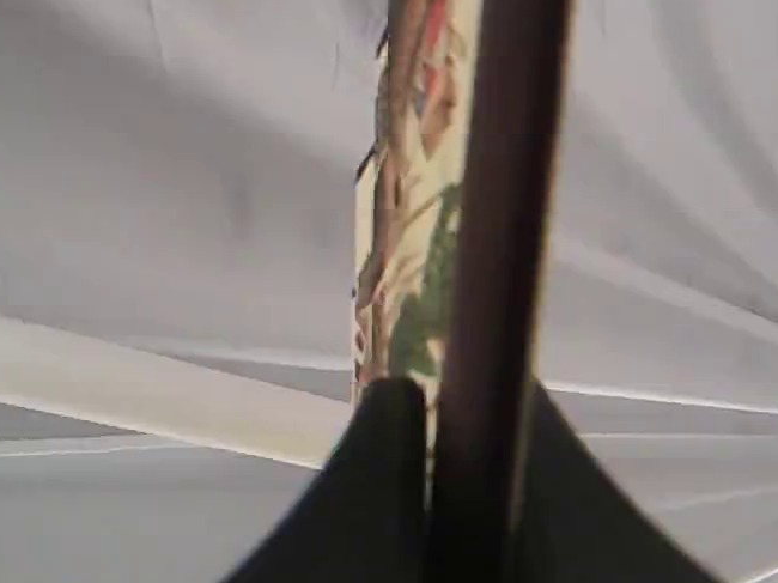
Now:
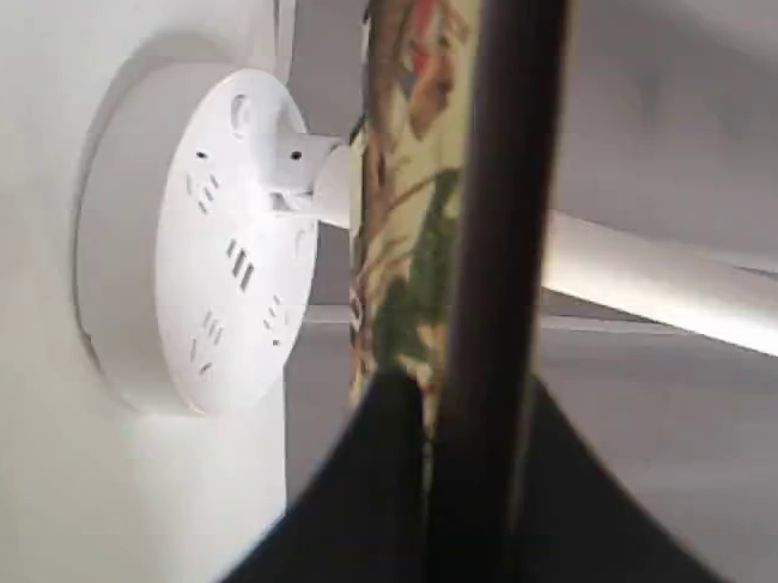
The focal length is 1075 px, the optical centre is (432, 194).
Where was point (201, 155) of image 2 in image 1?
out of view
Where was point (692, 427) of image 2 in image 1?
hidden
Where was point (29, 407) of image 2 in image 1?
out of view
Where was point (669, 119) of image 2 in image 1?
[258, 228]
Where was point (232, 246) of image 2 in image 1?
out of view
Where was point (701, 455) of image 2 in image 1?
hidden
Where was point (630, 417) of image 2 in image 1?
[227, 532]
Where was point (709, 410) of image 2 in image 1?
hidden
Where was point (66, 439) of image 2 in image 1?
out of view
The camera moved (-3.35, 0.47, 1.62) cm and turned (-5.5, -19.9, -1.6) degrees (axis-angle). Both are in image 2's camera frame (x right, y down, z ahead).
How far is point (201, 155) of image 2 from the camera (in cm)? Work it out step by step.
Match in image 1: out of view, so can't triangulate
Depth ~ 39.5 cm
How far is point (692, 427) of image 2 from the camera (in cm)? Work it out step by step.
Match in image 1: hidden, so can't triangulate
Depth ~ 123.9 cm
